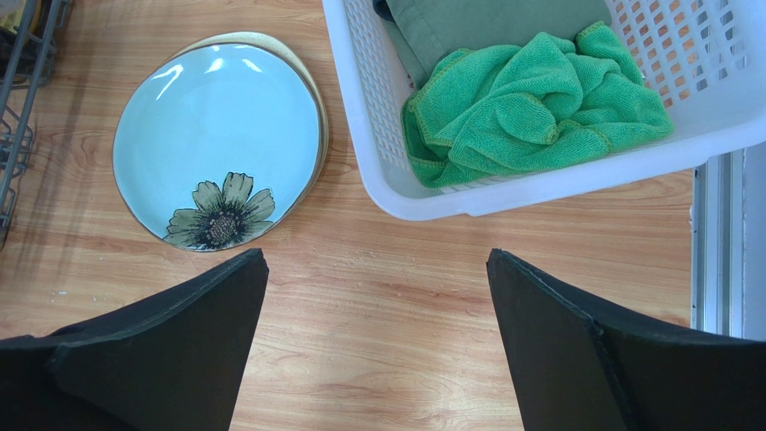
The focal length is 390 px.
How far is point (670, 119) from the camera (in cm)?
28.7
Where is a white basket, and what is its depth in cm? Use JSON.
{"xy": [692, 39], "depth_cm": 27.0}
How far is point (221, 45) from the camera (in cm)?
36.4
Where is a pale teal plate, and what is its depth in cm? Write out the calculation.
Position in the image: (219, 154)
Edge pixels: (219, 43), (219, 249)
Apparent span = 249 - 43 = 206 px
Actual span ≈ 19.5 cm
Distance from the camera = focal length × actual span / apparent span = 390 × 19.5 / 206 = 36.9 cm
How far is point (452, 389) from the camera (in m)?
0.327
